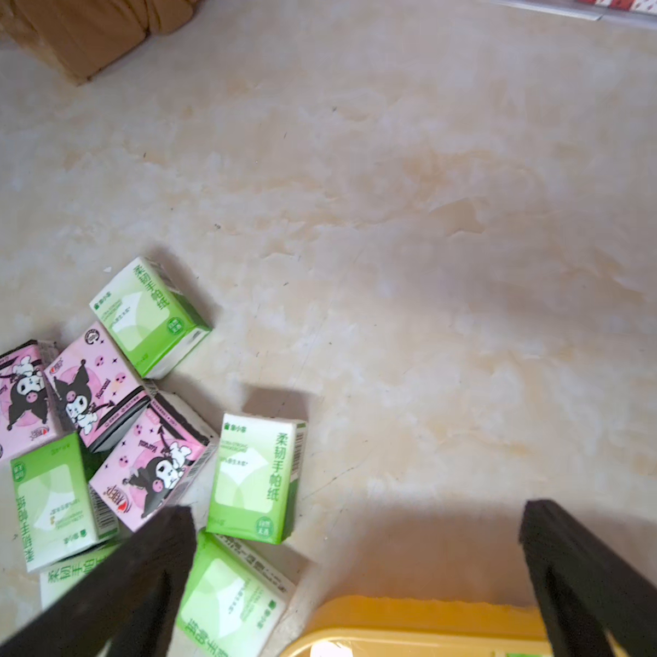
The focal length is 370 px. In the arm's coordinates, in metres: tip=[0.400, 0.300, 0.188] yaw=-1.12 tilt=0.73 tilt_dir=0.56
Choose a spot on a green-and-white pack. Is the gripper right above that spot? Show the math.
Green-and-white pack: pixel (147, 313)
Spot straight below the gripper: (375, 467)
Error right in the picture ~ -0.172 m
Error up in the picture ~ 0.102 m
Picture right, in the arm's axes = (cos(yaw), sin(yaw)) = (cos(-1.12), sin(-1.12)) = (0.436, -0.900)
Picture up, in the arm's axes = (-sin(yaw), cos(yaw)) = (0.900, 0.436)
Move = error right * picture right + error up * picture up = -0.172 * (0.436, -0.900) + 0.102 * (0.900, 0.436) = (0.017, 0.199) m
Goal = tip + move = (0.400, 0.300) + (0.017, 0.199) = (0.417, 0.499) m
Distance to move = sqrt(0.017**2 + 0.199**2) = 0.200 m
Lined up (within 0.02 m)? 0.200 >= 0.02, so no
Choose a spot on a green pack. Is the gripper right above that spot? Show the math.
Green pack: pixel (67, 521)
Spot straight below the gripper: (375, 467)
Error right in the picture ~ -0.212 m
Error up in the picture ~ -0.035 m
Picture right, in the arm's axes = (cos(yaw), sin(yaw)) = (cos(-1.12), sin(-1.12)) = (0.436, -0.900)
Picture up, in the arm's axes = (-sin(yaw), cos(yaw)) = (0.900, 0.436)
Move = error right * picture right + error up * picture up = -0.212 * (0.436, -0.900) + (-0.035) * (0.900, 0.436) = (-0.124, 0.176) m
Goal = tip + move = (0.400, 0.300) + (-0.124, 0.176) = (0.276, 0.476) m
Distance to move = sqrt((-0.124)**2 + 0.176**2) = 0.215 m
Lined up (within 0.02 m)? 0.215 >= 0.02, so no
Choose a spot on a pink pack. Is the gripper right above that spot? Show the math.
Pink pack: pixel (23, 422)
Spot straight below the gripper: (375, 467)
Error right in the picture ~ -0.259 m
Error up in the picture ~ 0.027 m
Picture right, in the arm's axes = (cos(yaw), sin(yaw)) = (cos(-1.12), sin(-1.12)) = (0.436, -0.900)
Picture up, in the arm's axes = (-sin(yaw), cos(yaw)) = (0.900, 0.436)
Move = error right * picture right + error up * picture up = -0.259 * (0.436, -0.900) + 0.027 * (0.900, 0.436) = (-0.089, 0.245) m
Goal = tip + move = (0.400, 0.300) + (-0.089, 0.245) = (0.311, 0.545) m
Distance to move = sqrt((-0.089)**2 + 0.245**2) = 0.261 m
Lined up (within 0.02 m)? 0.261 >= 0.02, so no
